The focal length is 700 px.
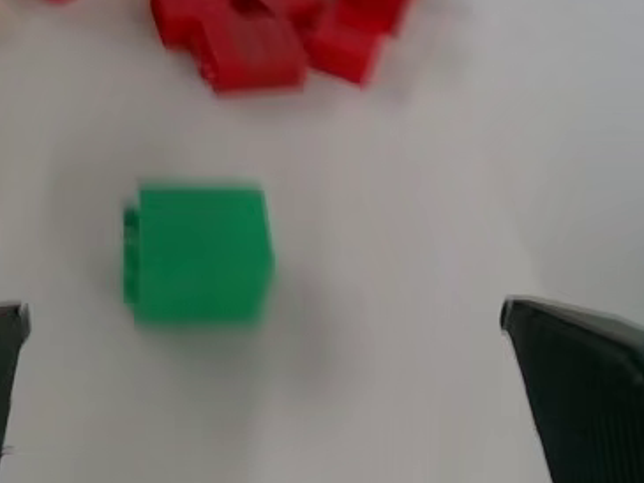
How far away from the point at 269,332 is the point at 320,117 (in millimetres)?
102

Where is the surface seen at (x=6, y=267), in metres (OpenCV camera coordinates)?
(-0.097, 0.008, 0.206)

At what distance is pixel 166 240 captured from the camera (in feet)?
0.62

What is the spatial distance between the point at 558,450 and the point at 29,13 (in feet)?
0.90

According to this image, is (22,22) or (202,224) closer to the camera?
(202,224)

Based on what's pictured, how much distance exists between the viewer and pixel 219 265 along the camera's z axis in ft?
0.62

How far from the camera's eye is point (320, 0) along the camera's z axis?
0.30 metres

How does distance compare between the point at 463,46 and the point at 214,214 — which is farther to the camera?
the point at 463,46

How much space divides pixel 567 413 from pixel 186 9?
24.1 cm

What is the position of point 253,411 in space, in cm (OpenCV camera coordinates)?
(-2.0, 4.9, 19.7)

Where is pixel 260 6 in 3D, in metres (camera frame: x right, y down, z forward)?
(-0.027, -0.099, 0.297)

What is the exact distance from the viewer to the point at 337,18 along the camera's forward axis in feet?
0.98

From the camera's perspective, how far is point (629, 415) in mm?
75

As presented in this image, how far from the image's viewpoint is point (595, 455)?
8.0cm

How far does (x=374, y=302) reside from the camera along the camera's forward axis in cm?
22.9

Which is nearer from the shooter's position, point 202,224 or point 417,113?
point 202,224

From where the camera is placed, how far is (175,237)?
0.625ft

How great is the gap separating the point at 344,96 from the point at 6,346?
22.2 cm

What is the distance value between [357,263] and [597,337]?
0.515 feet

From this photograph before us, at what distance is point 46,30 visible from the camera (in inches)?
10.96

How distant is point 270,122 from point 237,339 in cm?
9.8
